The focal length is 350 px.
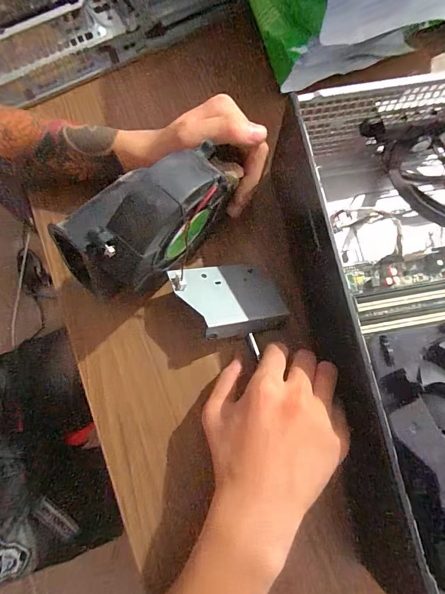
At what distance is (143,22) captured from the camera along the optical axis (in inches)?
15.24

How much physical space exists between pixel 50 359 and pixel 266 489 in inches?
15.47

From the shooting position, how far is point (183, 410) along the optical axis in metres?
0.301

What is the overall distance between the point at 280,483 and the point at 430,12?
43.6cm

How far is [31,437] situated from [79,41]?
0.494 meters

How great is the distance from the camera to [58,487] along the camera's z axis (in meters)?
0.476

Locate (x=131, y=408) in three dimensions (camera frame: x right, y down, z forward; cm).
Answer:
(-7.9, 9.6, 30.0)

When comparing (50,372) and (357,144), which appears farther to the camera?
(50,372)

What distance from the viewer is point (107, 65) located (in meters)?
0.402

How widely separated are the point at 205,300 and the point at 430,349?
0.172 m

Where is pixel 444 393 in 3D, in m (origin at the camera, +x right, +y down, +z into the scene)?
(0.155, 0.068, 0.243)

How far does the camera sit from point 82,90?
1.317 feet

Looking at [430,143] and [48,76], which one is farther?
[48,76]

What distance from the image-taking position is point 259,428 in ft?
0.741

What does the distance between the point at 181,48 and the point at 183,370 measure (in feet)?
1.213

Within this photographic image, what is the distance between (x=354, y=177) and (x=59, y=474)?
1.742ft

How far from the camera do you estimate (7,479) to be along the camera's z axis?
0.459 m

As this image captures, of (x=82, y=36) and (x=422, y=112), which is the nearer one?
(x=422, y=112)

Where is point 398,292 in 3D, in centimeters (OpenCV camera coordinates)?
(16.0, -0.4, 31.6)

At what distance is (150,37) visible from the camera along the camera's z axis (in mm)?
399

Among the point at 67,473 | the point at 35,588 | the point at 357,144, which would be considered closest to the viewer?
the point at 357,144

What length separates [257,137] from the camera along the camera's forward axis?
0.859 feet

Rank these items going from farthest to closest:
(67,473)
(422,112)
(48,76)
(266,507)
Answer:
1. (67,473)
2. (48,76)
3. (422,112)
4. (266,507)
